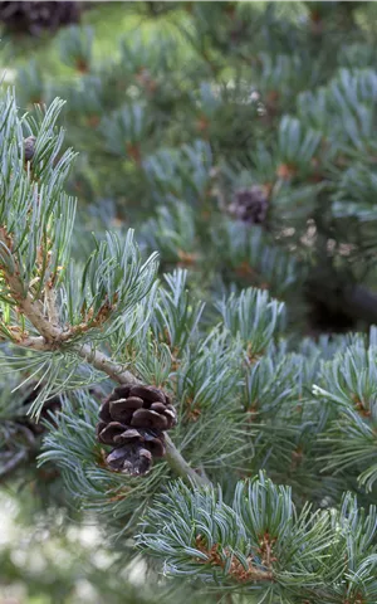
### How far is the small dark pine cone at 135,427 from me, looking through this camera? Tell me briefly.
About 93.3 centimeters from the camera.

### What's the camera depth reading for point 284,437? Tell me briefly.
Estimated at 110.6 centimeters.

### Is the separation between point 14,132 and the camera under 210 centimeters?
yep

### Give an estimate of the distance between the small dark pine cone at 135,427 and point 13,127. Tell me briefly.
I'd say 21.4 centimeters.

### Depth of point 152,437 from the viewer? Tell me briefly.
93.2 centimeters.

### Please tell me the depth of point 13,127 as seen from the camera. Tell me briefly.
About 84.5 centimeters.

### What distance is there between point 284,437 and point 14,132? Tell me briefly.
I get 37.5 centimeters.

